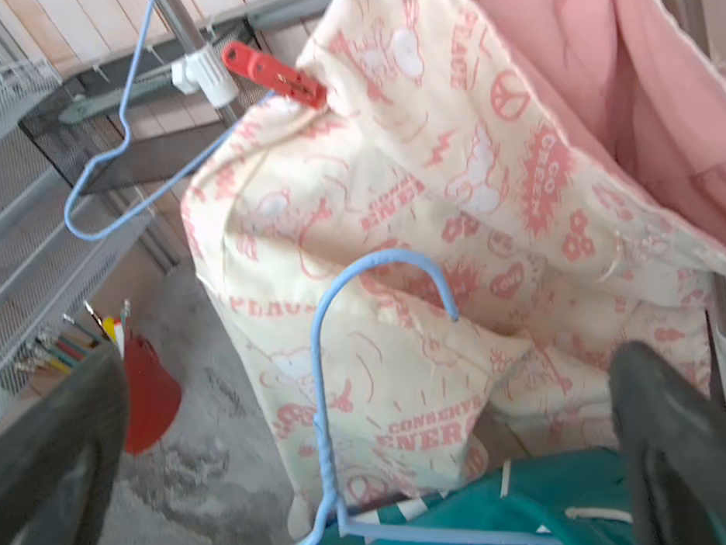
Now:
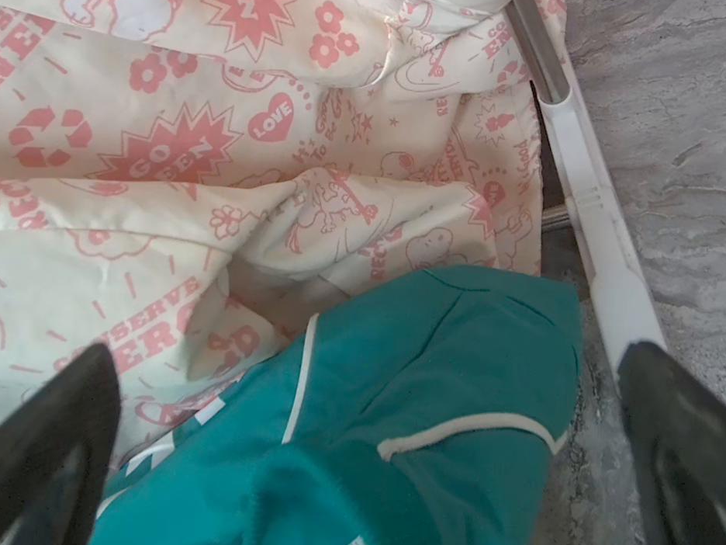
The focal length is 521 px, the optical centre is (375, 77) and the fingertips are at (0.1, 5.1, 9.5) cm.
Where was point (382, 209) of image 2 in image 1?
[576, 385]
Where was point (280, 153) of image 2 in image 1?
[503, 308]
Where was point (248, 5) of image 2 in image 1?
[536, 205]
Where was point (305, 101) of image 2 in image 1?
[532, 274]
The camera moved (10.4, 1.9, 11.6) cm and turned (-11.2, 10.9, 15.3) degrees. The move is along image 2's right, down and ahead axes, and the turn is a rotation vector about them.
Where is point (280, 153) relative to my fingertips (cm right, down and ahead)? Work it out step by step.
Match in image 1: (503, 308)
Lens distortion: small
Without the rotation = (503, 308) rotated by (11.2, -10.9, -15.3) degrees = (436, 165)
Shift in x = 436 - 280 = 156 px
Pixels from centre = 436 - 375 = 61 px
Depth = (focal length * move right - pixels from centre * move ahead) / shift = (521 * 10.4 - 61 * 11.6) / 156 = (5418.4 - 707.6) / 156 = 4710.8 / 156 = 30.2 cm
Right of the camera ≈ -5.5 cm
Down from the camera ≈ 4.1 cm
From the fingertips = (right, down, depth) - fingertips = (-5.5, 4.1, 30.2) - (0.1, 5.1, 9.5) = (-5.6, -1.0, 20.7) cm
If I closed now, would that point be between the fingertips? no
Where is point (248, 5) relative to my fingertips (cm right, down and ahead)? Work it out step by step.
Match in image 1: (536, 205)
Lens distortion: small
Without the rotation = (536, 205) rotated by (11.2, -10.9, -15.3) degrees = (444, 67)
Shift in x = 444 - 248 = 196 px
Pixels from centre = 444 - 375 = 69 px
Depth = (focal length * move right - pixels from centre * move ahead) / shift = (521 * 10.4 - 69 * 11.6) / 196 = (5418.4 - 800.4) / 196 = 4618 / 196 = 23.6 cm
Right of the camera ≈ -5.8 cm
Down from the camera ≈ -3.0 cm
From the fingertips = (right, down, depth) - fingertips = (-5.8, -3.0, 23.6) - (0.1, 5.1, 9.5) = (-5.9, -8.1, 14.1) cm
If I closed now, would that point be between the fingertips? no
